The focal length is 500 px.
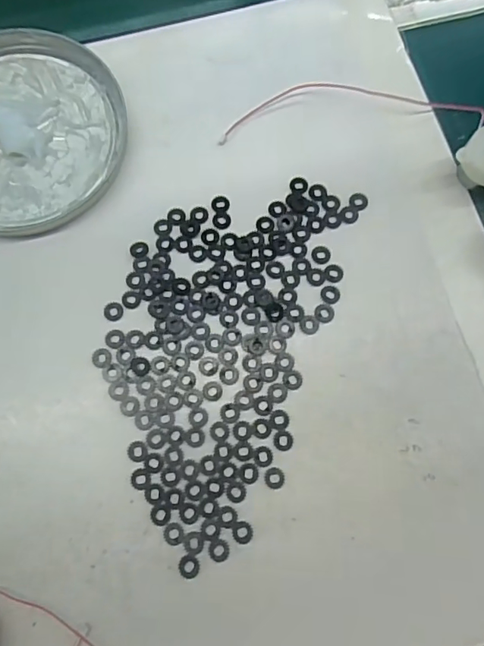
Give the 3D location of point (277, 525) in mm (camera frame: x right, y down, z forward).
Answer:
(17, 101, 252)

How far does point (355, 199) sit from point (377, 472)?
0.153 metres

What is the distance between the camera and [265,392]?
0.268 metres

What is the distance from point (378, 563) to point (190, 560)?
0.298 feet

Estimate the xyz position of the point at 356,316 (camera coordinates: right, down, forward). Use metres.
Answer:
(0.062, -0.003, 0.280)

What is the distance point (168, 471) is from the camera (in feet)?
0.839

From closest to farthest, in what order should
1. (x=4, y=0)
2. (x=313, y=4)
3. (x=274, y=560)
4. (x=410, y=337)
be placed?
(x=274, y=560)
(x=410, y=337)
(x=313, y=4)
(x=4, y=0)

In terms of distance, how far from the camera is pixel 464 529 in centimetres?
25.6

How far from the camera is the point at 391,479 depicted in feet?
0.853

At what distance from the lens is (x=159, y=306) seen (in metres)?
0.275

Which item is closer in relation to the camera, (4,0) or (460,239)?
(460,239)

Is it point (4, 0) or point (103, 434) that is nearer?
point (103, 434)

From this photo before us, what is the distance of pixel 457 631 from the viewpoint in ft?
0.792

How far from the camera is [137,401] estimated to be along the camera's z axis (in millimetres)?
263

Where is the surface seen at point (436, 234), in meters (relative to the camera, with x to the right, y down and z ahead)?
(0.110, -0.050, 0.293)

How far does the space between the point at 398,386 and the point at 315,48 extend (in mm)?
213

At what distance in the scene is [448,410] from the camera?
27.1 centimetres

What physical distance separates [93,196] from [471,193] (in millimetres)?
221

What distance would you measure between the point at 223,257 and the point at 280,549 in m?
0.155

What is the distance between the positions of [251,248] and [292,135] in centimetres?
7.5

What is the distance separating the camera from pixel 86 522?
0.820ft

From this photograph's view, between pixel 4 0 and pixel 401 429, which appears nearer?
pixel 401 429

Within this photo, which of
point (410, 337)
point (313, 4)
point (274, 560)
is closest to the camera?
point (274, 560)
